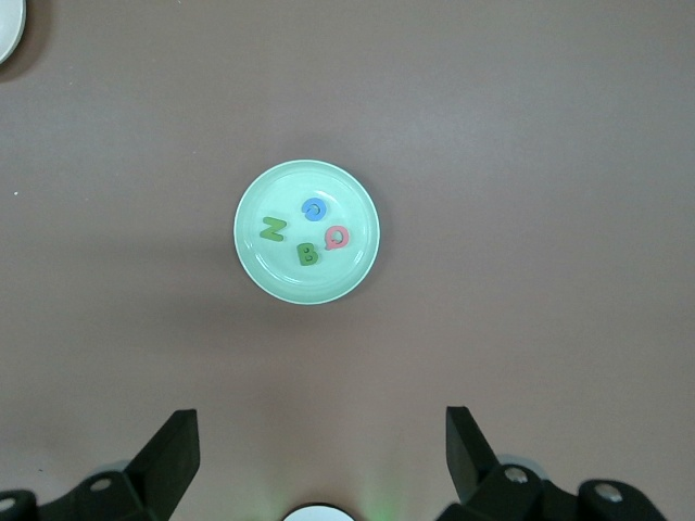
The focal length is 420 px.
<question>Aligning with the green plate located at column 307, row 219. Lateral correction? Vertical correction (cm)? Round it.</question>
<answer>Left by 4 centimeters, up by 7 centimeters.</answer>
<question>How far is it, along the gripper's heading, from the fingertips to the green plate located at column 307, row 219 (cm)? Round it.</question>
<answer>Approximately 44 centimeters.</answer>
